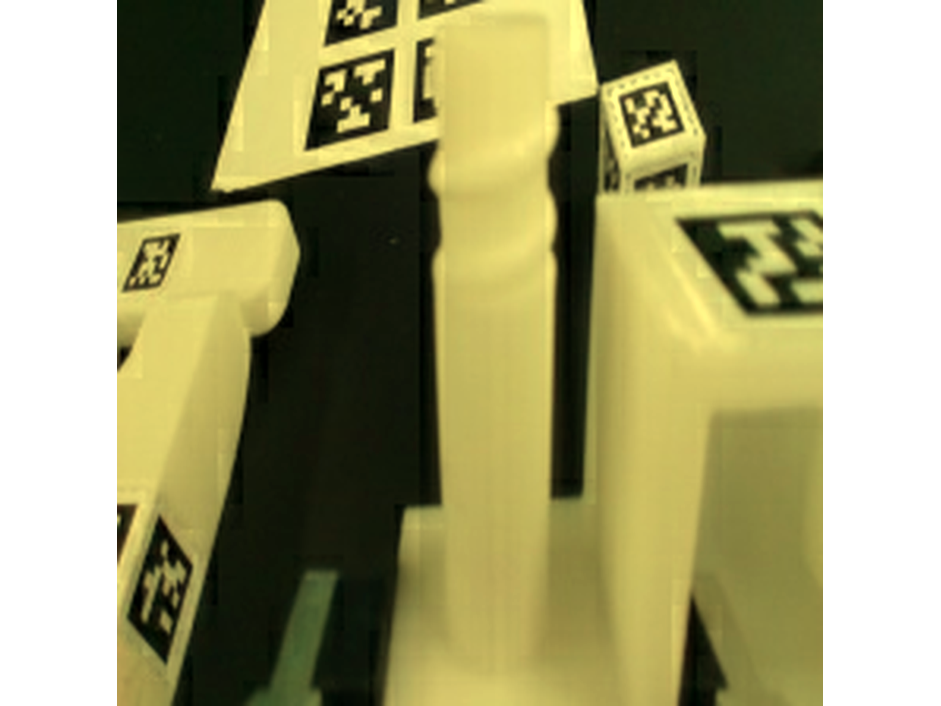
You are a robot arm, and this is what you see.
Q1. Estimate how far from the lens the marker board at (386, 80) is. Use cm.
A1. 28.4 cm

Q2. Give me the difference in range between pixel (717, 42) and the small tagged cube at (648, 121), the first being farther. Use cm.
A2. 6.5 cm

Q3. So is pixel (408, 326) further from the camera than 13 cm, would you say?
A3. Yep

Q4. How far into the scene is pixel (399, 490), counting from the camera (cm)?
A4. 17.9 cm

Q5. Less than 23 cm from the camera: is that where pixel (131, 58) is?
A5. Nope

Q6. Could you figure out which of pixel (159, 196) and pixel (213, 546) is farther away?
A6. Pixel (159, 196)

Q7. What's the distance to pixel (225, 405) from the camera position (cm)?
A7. 19.1 cm

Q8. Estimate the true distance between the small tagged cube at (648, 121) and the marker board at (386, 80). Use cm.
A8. 15.7 cm

